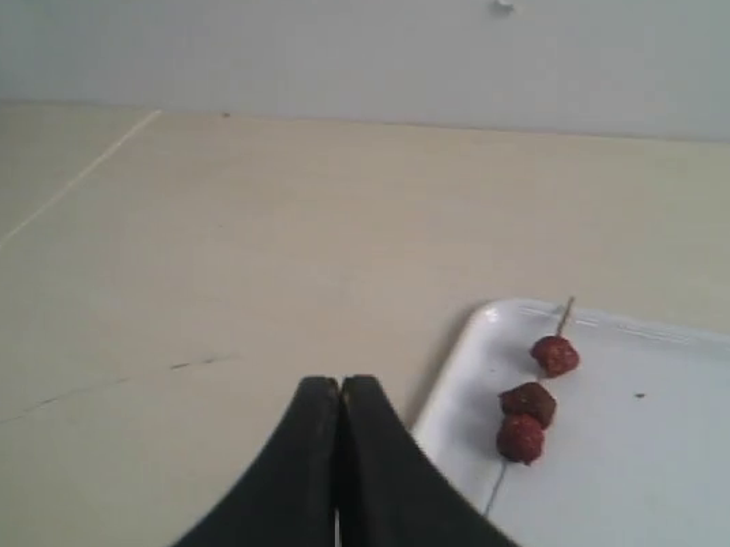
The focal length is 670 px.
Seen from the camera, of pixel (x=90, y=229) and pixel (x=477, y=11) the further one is pixel (x=90, y=229).
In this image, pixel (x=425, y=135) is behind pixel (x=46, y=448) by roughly 18.5 centimetres.
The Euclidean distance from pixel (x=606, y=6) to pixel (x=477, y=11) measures 10.4 centimetres.
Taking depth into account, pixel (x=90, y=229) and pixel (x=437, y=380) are 43.4 centimetres apart.
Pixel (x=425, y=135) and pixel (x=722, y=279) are 31.4 centimetres apart.
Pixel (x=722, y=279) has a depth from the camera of 47.0 centimetres.
